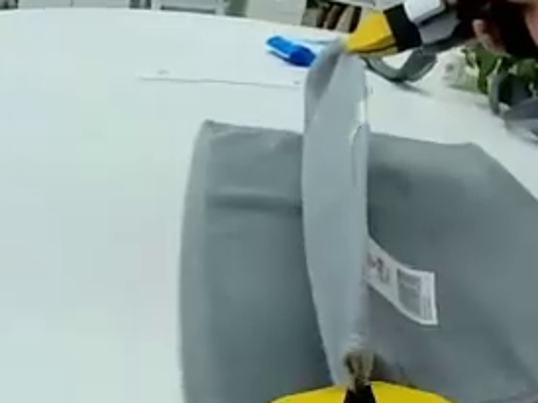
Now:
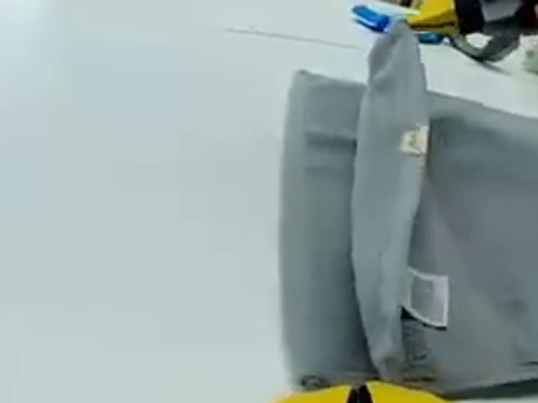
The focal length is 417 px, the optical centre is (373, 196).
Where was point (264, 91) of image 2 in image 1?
[169, 148]
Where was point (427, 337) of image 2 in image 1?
hidden
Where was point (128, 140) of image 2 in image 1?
[40, 217]
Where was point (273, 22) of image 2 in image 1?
[186, 64]
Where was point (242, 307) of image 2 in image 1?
[149, 386]
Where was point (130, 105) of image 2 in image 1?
[41, 176]
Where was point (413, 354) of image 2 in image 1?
out of view
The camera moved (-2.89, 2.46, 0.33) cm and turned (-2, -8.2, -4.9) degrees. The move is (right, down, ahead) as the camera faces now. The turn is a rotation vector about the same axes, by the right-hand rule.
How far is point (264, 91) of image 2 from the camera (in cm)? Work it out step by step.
In image 1: (169, 148)
Lens distortion: too large to triangulate
Estimated depth ≈ 34.9 cm
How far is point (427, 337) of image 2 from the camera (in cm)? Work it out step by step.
In image 1: hidden, so can't triangulate
Estimated depth ≈ 17.9 cm
